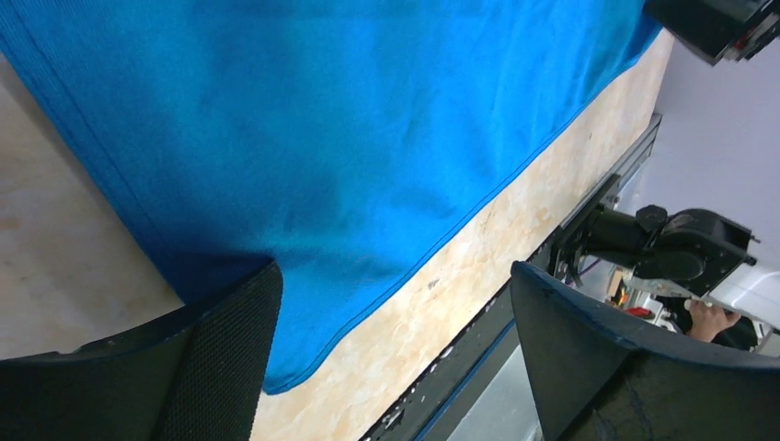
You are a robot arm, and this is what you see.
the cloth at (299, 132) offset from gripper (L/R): left by 3.4 centimetres
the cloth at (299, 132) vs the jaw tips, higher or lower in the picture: higher
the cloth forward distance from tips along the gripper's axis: 3.1 centimetres
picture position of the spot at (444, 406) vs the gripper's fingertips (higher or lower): lower
